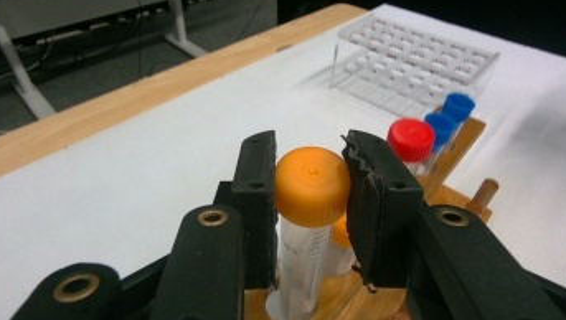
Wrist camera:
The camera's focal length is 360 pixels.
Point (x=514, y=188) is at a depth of 329 mm.
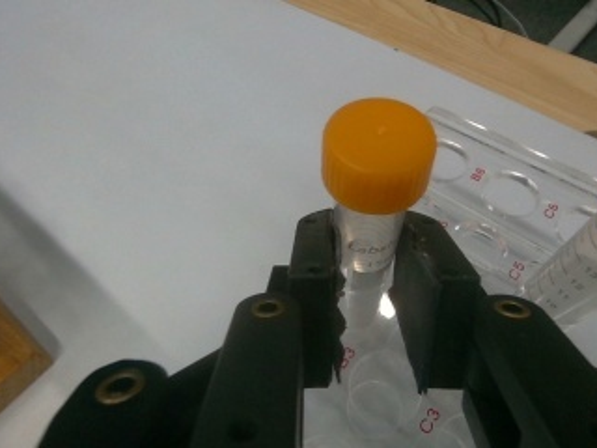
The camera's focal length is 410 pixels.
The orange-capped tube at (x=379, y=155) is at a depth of 59 mm.
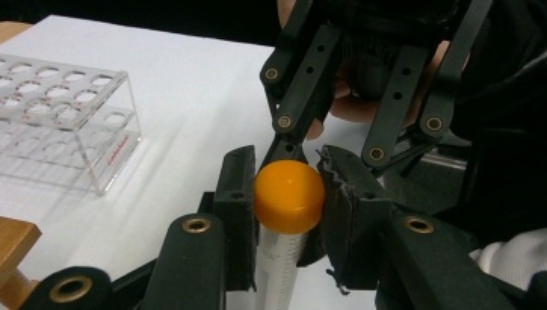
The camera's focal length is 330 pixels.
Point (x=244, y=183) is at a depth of 81 mm.
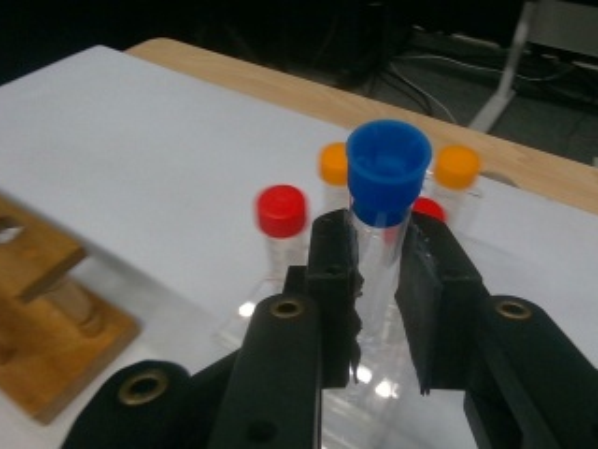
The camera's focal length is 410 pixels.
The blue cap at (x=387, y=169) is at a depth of 66 mm.
